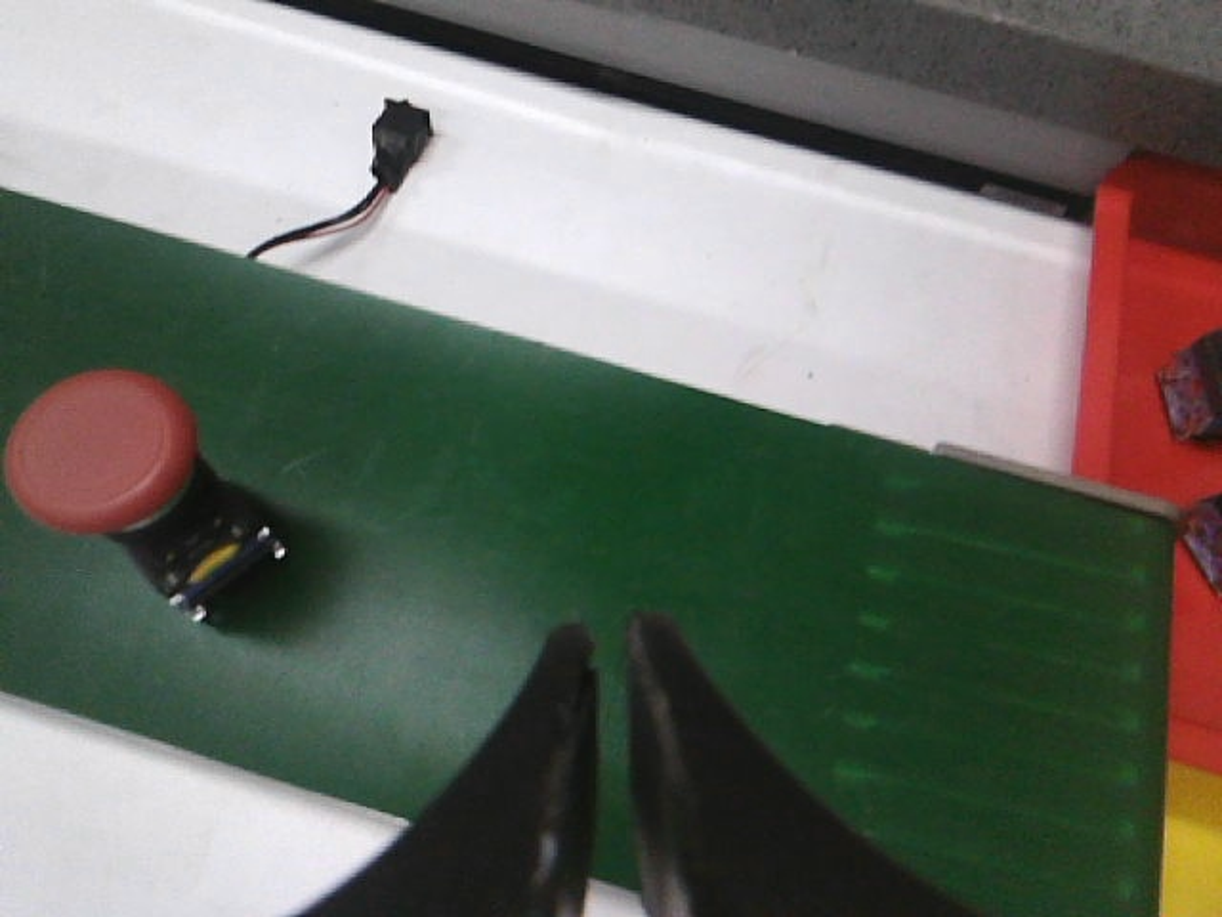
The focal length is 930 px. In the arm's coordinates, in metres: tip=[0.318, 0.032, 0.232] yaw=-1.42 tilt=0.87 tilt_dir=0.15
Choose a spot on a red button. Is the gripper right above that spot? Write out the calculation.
Red button: pixel (102, 453)
Where the gripper would land: (623, 693)
Offset right in the image ≈ -0.112 m
Offset up in the image ≈ 0.073 m
Image right, in the arm's axes = (cos(yaw), sin(yaw)) = (cos(-1.42), sin(-1.42)) = (0.150, -0.989)
Image up, in the arm's axes = (-sin(yaw), cos(yaw)) = (0.989, 0.150)
Move = offset right * image right + offset up * image up = -0.112 * (0.150, -0.989) + 0.073 * (0.989, 0.150) = (0.055, 0.122) m
New position = tip + move = (0.318, 0.032) + (0.055, 0.122) = (0.373, 0.154) m
Length of the move = sqrt(0.055^2 + 0.122^2) = 0.134 m
Lined up (within 0.02 m)? 0.134 >= 0.02, so no
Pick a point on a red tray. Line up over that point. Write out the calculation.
Red tray: pixel (1146, 383)
Where the gripper would land: (623, 693)
Offset right in the image ≈ 0.217 m
Offset up in the image ≈ 0.170 m
Image right, in the arm's axes = (cos(yaw), sin(yaw)) = (cos(-1.42), sin(-1.42)) = (0.150, -0.989)
Image up, in the arm's axes = (-sin(yaw), cos(yaw)) = (0.989, 0.150)
Move = offset right * image right + offset up * image up = 0.217 * (0.150, -0.989) + 0.170 * (0.989, 0.150) = (0.201, -0.189) m
New position = tip + move = (0.318, 0.032) + (0.201, -0.189) = (0.519, -0.157) m
Length of the move = sqrt(0.201^2 + (-0.189)^2) = 0.276 m
Lined up already (within 0.02 m)? 0.276 >= 0.02, so no
